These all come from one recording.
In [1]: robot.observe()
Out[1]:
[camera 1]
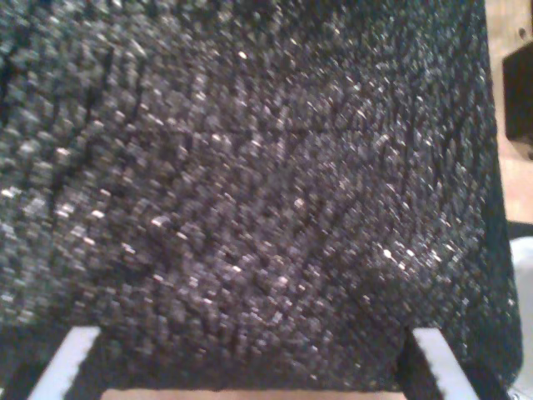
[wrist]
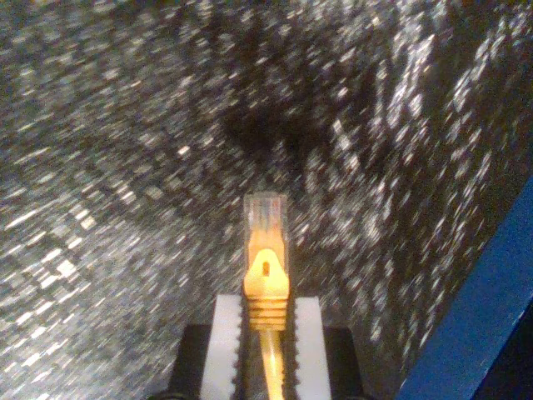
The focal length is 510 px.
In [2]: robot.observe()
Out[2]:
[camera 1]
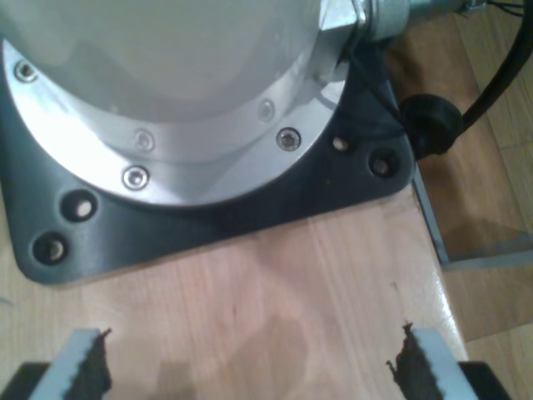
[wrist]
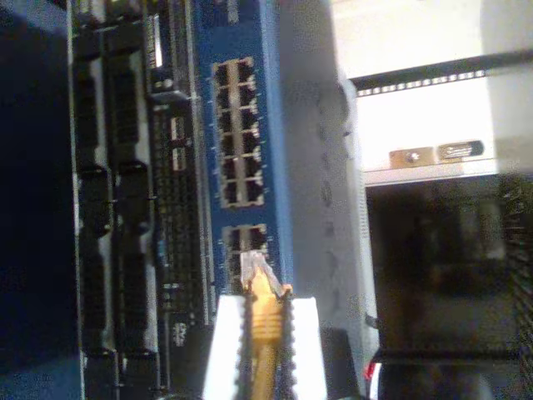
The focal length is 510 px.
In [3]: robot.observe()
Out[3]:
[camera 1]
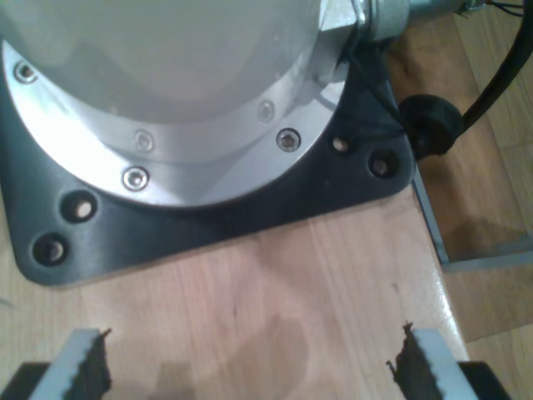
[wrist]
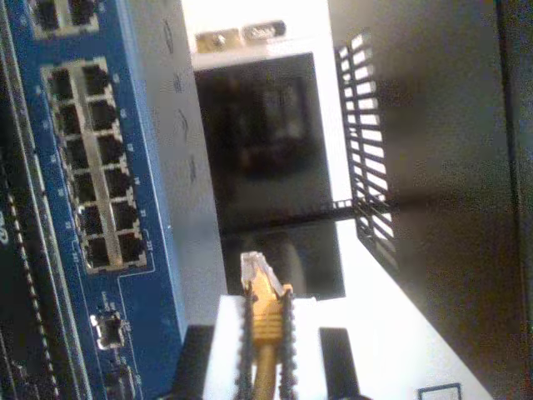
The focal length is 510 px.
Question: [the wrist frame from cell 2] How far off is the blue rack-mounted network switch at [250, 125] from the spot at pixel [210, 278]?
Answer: I get 9.1cm.

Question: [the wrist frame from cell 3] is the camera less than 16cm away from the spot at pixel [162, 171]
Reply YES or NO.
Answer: NO

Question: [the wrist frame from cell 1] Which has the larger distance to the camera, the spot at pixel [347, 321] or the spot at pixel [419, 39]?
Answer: The spot at pixel [347, 321] lies farther out.

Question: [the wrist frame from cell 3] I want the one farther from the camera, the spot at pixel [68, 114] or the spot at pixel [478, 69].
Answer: The spot at pixel [478, 69] sits farther back.

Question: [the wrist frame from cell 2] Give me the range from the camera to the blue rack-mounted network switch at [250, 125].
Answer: 28.9cm.

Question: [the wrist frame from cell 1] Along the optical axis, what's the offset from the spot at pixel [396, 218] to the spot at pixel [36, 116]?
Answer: Looks like -4.5cm.

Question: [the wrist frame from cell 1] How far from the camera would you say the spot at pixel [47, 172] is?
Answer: Somewhere near 17.0cm.

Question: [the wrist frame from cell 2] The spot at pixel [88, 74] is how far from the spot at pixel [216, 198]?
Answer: It's about 10.8cm.

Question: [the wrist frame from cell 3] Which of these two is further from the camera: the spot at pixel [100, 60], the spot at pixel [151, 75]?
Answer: The more distant is the spot at pixel [151, 75].

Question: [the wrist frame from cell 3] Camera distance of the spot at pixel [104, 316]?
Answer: 21.9cm from the camera.

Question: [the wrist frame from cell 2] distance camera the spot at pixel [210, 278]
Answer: Roughly 29.1cm from the viewpoint.

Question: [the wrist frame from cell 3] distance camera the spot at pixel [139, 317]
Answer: The spot at pixel [139, 317] sits about 22.0cm away.

